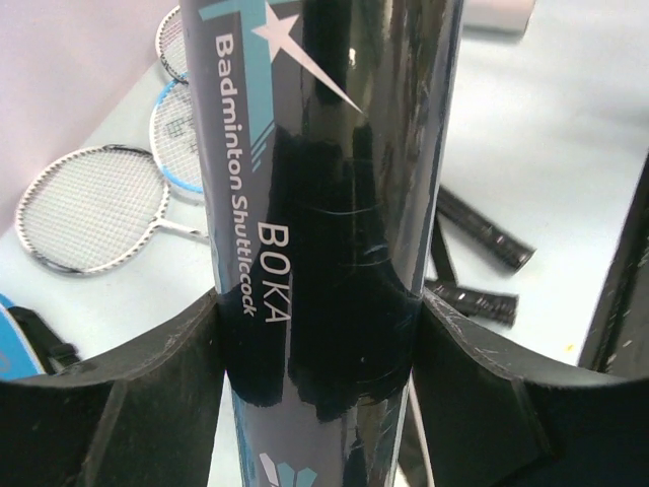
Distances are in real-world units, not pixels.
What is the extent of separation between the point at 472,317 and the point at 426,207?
1.003ft

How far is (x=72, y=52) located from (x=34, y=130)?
122 mm

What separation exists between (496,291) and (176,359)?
37.0 cm

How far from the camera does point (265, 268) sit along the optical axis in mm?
96

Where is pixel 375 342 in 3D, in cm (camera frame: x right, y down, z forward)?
(1.3, 2.5, 10.4)

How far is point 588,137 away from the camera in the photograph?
0.45m

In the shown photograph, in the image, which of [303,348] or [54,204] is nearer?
[303,348]

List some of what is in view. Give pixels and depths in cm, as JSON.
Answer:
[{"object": "tube", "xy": [336, 255], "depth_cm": 9.2}]

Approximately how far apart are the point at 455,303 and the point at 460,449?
292mm

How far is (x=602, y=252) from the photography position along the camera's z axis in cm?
39.3

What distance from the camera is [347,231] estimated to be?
0.295 ft

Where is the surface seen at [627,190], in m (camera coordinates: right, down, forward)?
(0.316, -0.059, 0.414)

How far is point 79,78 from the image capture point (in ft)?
1.87

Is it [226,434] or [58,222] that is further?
[58,222]

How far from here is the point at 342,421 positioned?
0.11m

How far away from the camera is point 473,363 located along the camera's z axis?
8.1 centimetres

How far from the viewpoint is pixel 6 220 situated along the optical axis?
558mm

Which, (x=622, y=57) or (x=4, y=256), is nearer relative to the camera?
(x=622, y=57)
